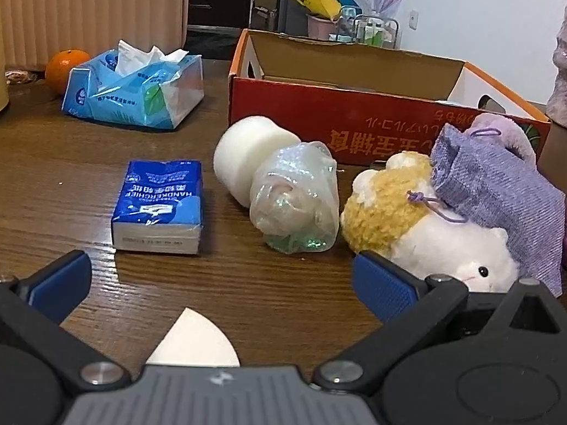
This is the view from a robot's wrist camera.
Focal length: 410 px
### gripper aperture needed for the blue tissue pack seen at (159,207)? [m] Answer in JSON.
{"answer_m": 0.052}

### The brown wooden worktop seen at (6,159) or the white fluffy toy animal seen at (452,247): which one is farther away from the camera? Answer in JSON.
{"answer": "brown wooden worktop"}

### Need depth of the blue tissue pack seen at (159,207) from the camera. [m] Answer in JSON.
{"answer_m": 0.241}

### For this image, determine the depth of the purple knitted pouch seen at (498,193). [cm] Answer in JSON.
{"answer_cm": 20.9}

